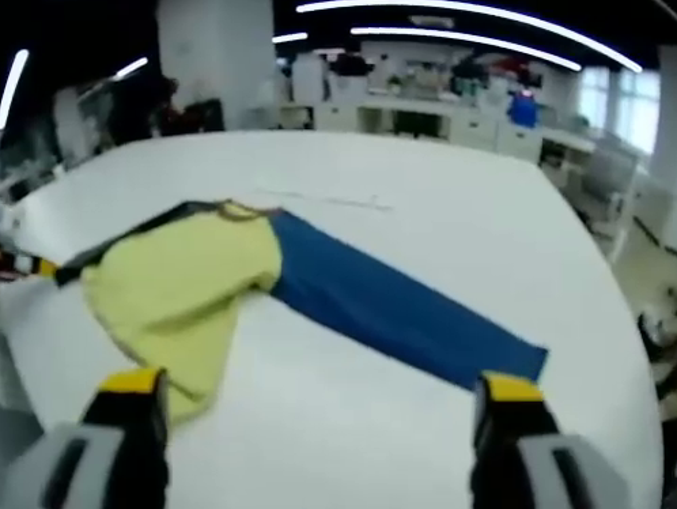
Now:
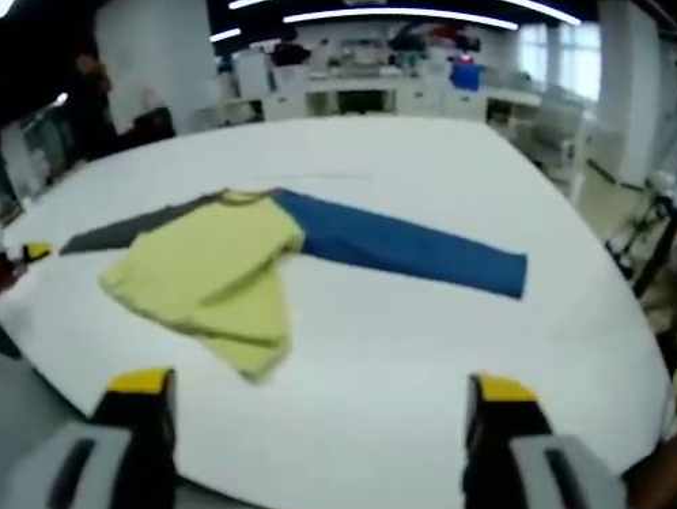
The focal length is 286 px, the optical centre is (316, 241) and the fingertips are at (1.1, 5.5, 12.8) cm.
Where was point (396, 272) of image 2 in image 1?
[373, 348]
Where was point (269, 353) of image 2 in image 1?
[190, 406]
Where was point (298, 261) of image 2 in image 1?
[263, 305]
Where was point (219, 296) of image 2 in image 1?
[169, 324]
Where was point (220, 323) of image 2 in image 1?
[157, 356]
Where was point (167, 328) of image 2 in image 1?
[115, 344]
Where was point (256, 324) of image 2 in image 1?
[190, 369]
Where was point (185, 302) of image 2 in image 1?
[135, 322]
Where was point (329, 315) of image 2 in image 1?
[269, 381]
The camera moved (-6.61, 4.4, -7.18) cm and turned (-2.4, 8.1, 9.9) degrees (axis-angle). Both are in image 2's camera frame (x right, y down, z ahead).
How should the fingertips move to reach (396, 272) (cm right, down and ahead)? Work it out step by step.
In image 1: (373, 348)
Lens distortion: small
Without the rotation = (373, 348) rotated by (2.4, -8.1, -9.9) degrees = (347, 325)
Disparity in y = 325 − 272 = 53 px
Pixels from centre = 325 − 241 = 84 px
Depth = (focal length × move down − pixels from centre × move ahead) / disparity = (286 × 4.4 − 84 × (-7.18)) / 53 = (1258.4 − (-603.12)) / 53 = 1861.52 / 53 = 35.1 cm
Right of the camera ≈ 10.2 cm
Down from the camera ≈ 4.0 cm
From the fingertips = (right, down, depth) − fingertips = (10.2, 4.0, 35.1) − (1.1, 5.5, 12.8) = (9.1, -1.5, 22.3) cm
Would closing now pinch that exact spot? no
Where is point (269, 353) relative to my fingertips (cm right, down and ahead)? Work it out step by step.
In image 1: (190, 406)
Lens distortion: too large to triangulate
Depth ≈ 26.3 cm
Right of the camera ≈ -4.6 cm
Down from the camera ≈ 11.0 cm
From the fingertips = (right, down, depth) − fingertips = (-4.6, 11.0, 26.3) − (1.1, 5.5, 12.8) = (-5.7, 5.5, 13.5) cm
Would closing now pinch that exact spot? no
